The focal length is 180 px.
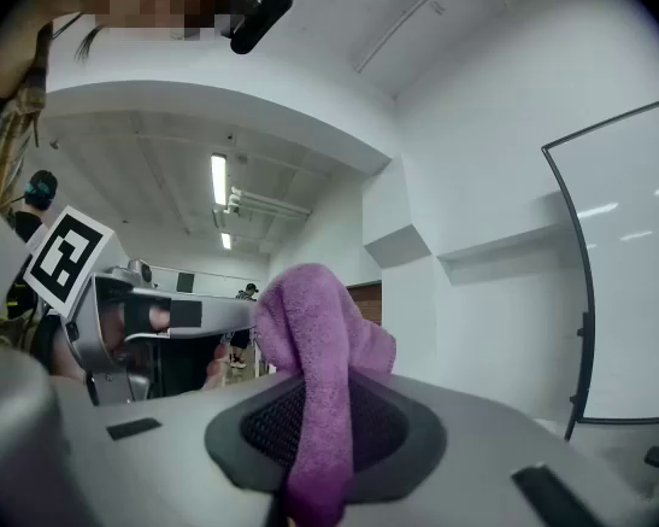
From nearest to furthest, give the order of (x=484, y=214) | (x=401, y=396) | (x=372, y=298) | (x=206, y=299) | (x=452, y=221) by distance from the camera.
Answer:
(x=401, y=396), (x=206, y=299), (x=484, y=214), (x=452, y=221), (x=372, y=298)

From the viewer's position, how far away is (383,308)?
1160 millimetres

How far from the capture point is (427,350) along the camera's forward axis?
31.57 inches

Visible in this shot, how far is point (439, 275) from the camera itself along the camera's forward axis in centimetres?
88.5

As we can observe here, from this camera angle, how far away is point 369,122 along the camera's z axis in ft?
3.61

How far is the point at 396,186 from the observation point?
1019 millimetres

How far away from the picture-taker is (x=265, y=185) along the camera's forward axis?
9.767 ft

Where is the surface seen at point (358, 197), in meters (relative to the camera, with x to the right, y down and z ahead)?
(0.295, -0.680, 1.809)

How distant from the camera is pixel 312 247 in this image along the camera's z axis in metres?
2.70

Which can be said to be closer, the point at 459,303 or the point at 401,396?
the point at 401,396

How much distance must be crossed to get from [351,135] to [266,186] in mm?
2449

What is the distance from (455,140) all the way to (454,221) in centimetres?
52.8

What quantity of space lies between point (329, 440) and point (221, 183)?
10.227 feet

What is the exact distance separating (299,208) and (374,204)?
2.05 metres

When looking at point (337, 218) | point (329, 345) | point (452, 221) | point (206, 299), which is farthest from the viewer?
point (337, 218)

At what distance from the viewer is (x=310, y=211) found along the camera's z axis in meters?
3.05

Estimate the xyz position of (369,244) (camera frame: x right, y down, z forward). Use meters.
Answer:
(0.256, -0.126, 1.161)

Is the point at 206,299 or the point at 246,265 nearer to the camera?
the point at 206,299

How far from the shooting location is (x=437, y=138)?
975 millimetres

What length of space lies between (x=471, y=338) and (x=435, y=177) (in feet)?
3.07

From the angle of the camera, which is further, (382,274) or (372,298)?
(372,298)

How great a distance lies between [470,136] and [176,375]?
1.40 metres

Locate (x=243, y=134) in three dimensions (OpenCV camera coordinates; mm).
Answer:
(-1100, -1701, 1999)
